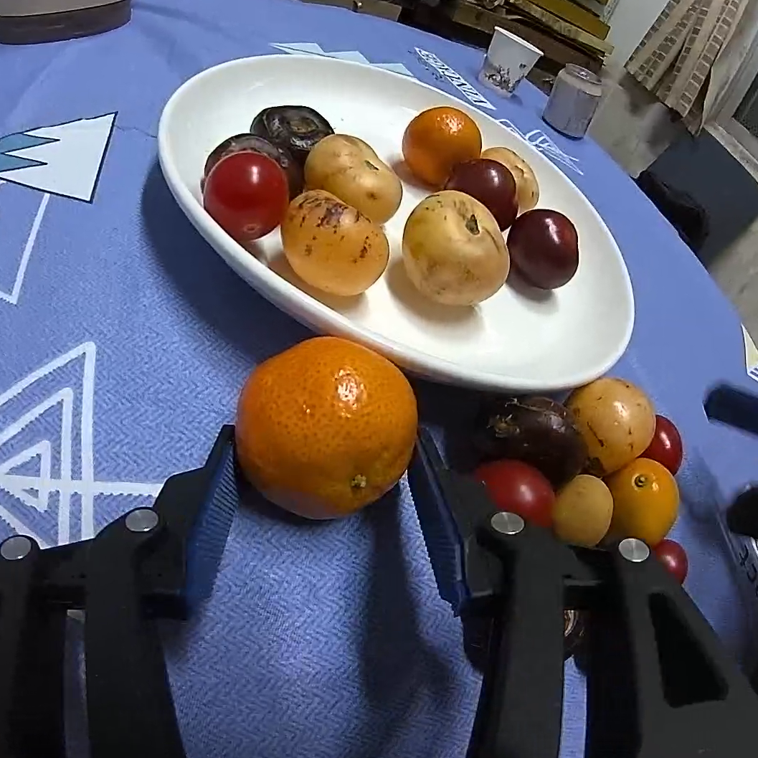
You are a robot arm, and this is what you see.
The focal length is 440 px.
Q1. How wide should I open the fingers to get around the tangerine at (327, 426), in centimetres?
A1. 4.5 centimetres

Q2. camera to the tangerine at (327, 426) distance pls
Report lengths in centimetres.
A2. 9.5 centimetres

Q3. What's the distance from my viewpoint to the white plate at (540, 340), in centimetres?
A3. 18.9 centimetres

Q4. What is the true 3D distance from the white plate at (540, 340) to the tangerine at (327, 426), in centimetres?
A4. 13.8 centimetres

